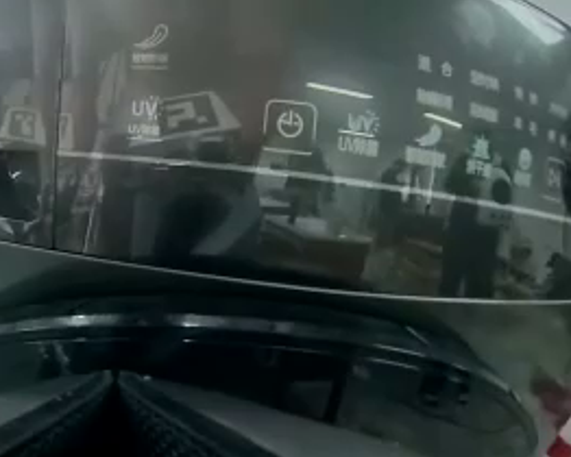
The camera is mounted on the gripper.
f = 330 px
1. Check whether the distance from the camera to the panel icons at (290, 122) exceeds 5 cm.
Yes.
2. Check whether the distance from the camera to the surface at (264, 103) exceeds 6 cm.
Yes.
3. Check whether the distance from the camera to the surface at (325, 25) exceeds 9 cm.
Yes.
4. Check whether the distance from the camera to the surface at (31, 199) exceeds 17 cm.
No.
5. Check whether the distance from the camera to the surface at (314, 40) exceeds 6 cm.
Yes.
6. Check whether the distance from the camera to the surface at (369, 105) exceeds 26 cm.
No.
